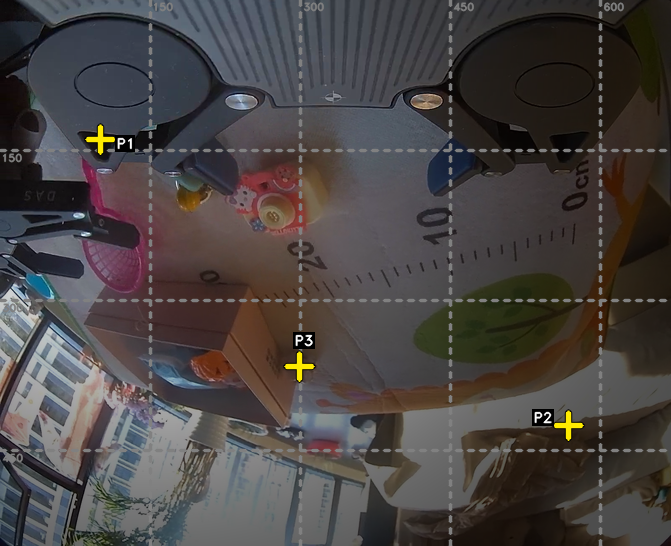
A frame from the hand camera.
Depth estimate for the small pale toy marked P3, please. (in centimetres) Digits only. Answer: 33.7
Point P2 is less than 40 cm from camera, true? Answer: Nope
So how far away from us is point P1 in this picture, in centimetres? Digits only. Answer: 6.6
